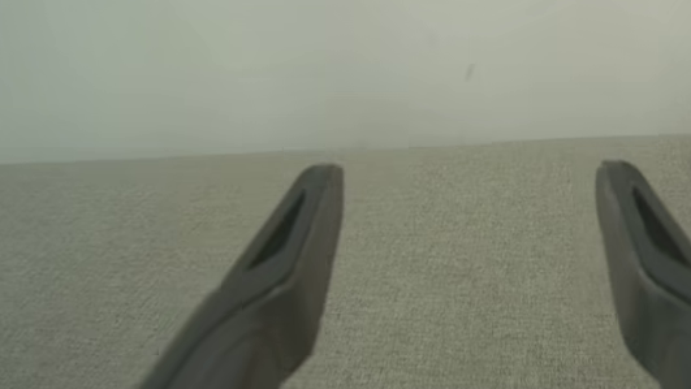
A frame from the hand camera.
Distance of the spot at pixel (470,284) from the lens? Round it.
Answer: I'd estimate 0.29m.
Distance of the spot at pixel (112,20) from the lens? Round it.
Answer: I'd estimate 0.63m.
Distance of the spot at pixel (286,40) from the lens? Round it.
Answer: I'd estimate 0.58m.
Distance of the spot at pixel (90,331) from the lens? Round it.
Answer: I'd estimate 0.32m.
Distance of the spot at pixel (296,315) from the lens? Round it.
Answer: I'd estimate 0.09m.
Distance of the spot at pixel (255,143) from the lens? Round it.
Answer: I'd estimate 0.64m.
